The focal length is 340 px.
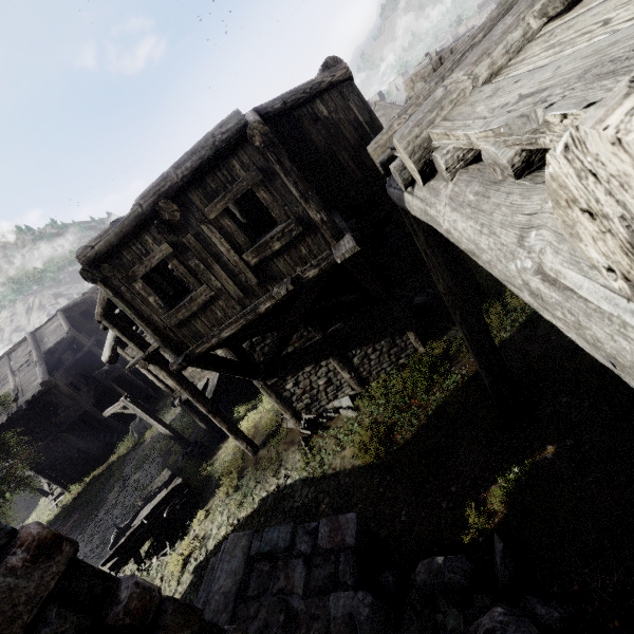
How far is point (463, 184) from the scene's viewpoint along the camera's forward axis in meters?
2.04

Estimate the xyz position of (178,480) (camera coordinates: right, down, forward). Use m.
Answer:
(-5.49, 6.45, 13.51)

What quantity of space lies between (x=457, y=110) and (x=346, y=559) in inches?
262

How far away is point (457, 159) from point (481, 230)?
0.73 meters

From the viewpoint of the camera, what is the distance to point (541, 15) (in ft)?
6.61

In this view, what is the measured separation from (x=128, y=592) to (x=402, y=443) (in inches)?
266

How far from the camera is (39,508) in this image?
27.6m

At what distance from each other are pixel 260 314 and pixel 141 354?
525cm

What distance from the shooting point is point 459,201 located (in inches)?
78.3

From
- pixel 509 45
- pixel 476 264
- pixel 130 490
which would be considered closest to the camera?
pixel 509 45

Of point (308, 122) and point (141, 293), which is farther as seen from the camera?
point (308, 122)

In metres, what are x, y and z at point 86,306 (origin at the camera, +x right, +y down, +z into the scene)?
(-18.10, -0.81, 26.74)

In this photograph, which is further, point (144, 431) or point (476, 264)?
point (144, 431)

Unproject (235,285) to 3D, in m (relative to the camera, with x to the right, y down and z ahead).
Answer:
(-1.76, -0.67, 7.29)

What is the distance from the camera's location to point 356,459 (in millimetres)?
8743

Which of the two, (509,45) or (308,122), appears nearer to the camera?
(509,45)

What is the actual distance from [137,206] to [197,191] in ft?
3.87

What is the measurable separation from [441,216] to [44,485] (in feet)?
113

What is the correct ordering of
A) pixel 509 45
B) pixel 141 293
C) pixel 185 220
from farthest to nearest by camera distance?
pixel 141 293, pixel 185 220, pixel 509 45

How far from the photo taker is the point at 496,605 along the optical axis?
421 centimetres

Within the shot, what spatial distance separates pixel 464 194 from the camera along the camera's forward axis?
1959 mm

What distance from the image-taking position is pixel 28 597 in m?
2.22

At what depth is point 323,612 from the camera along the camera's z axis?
5.47 metres
